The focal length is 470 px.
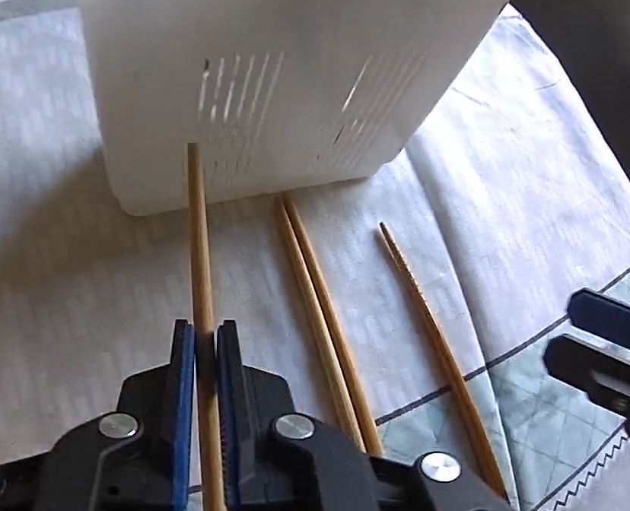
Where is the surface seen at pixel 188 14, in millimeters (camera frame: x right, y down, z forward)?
(-28, -57, 98)

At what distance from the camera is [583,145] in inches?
12.47

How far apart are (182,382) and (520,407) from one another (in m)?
0.187

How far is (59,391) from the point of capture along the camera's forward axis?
155 millimetres

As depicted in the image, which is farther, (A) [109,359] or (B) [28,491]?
(A) [109,359]

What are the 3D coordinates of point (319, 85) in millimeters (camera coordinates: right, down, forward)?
(3, -54, 145)

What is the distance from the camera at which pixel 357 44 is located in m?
0.131

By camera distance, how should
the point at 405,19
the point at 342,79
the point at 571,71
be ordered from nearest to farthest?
the point at 405,19 → the point at 342,79 → the point at 571,71

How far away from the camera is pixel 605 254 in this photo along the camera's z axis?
0.278 metres

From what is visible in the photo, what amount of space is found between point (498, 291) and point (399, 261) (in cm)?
6.1

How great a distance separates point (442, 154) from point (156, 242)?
165 mm

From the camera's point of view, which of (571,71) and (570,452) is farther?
(571,71)

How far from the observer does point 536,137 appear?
0.298m

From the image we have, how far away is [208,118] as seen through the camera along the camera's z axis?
0.142 m

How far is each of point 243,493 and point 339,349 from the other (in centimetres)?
12.7

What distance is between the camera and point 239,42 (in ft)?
0.374

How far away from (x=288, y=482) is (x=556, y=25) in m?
0.901

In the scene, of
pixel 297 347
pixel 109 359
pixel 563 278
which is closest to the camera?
pixel 109 359

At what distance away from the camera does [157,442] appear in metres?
0.078

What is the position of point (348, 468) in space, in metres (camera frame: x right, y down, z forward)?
(0.007, 0.036, 0.074)

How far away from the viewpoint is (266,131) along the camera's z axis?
161mm

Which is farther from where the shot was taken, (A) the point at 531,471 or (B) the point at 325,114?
(A) the point at 531,471

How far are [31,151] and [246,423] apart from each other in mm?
177
